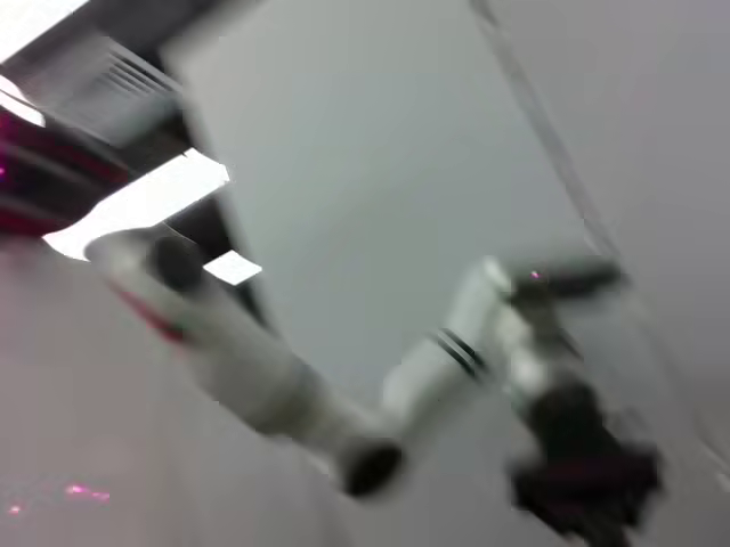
The depth of point (x=390, y=345) is 32.2 inches.
The depth of point (x=529, y=192) is 30.7 inches.
The depth of point (x=341, y=220) is 34.4 inches.
